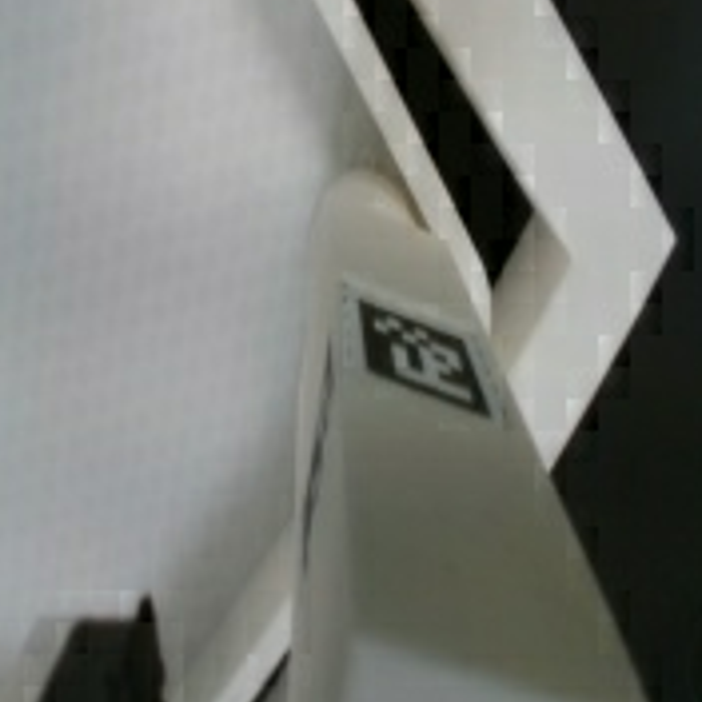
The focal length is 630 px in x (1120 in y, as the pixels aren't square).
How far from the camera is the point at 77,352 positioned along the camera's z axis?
18.3cm

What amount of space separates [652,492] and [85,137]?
0.605 feet

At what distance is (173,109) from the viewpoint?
0.17 m

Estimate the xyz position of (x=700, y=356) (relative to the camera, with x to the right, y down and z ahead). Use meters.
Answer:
(0.113, 0.001, 0.199)

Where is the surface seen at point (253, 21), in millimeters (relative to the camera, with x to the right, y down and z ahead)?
(-26, -49, 168)

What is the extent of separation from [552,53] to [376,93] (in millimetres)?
43

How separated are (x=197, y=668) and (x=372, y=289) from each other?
4.70 inches

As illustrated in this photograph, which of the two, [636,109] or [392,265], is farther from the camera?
[636,109]

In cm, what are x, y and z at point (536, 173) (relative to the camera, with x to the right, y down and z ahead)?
(4.6, -2.5, 15.5)

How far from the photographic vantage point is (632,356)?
0.647 ft

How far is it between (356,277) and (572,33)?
0.312 ft

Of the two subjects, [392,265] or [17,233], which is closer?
[392,265]

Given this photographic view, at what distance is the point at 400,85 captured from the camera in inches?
6.91

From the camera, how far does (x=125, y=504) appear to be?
0.19m

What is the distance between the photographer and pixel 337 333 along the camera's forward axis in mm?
99

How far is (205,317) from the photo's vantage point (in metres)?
0.18

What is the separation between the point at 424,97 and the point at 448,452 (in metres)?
0.11

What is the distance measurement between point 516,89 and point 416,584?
108 millimetres

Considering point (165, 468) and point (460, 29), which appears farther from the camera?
point (165, 468)

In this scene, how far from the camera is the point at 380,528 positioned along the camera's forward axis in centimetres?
6.4

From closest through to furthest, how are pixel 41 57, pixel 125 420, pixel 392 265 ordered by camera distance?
pixel 392 265, pixel 41 57, pixel 125 420

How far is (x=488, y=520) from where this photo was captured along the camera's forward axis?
0.233ft

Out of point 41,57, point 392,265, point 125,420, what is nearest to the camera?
point 392,265
